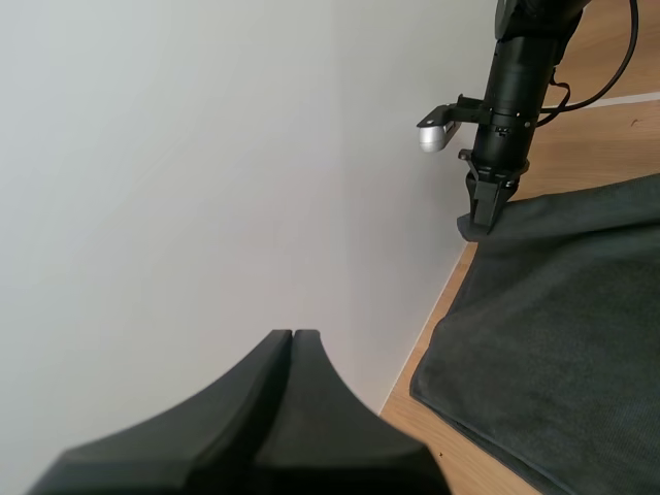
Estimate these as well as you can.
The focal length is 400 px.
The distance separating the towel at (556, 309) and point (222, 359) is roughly 38 centimetres.
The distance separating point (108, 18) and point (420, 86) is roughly 34 centimetres.
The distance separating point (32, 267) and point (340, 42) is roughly 36 centimetres.
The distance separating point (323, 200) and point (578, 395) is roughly 33 centimetres.
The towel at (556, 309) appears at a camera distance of 45 centimetres.
